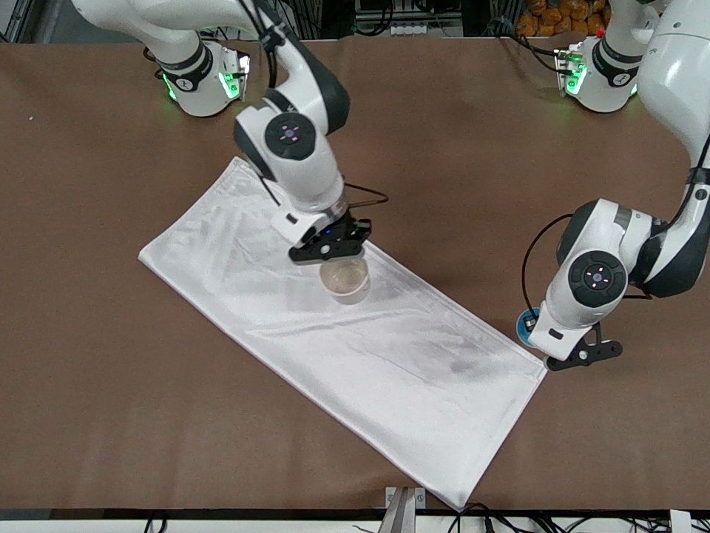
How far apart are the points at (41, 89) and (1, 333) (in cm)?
67.4
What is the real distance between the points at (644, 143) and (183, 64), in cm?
112.5
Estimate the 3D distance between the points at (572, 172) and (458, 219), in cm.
31.0
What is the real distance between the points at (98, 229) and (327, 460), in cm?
77.7
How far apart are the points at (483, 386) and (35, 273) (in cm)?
105.8
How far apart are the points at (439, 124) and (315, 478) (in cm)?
86.8
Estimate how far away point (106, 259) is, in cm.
114.7
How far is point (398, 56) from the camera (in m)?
1.316
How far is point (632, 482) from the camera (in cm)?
95.6
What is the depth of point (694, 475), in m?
0.956
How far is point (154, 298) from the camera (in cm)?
111.0
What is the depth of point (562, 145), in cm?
121.8
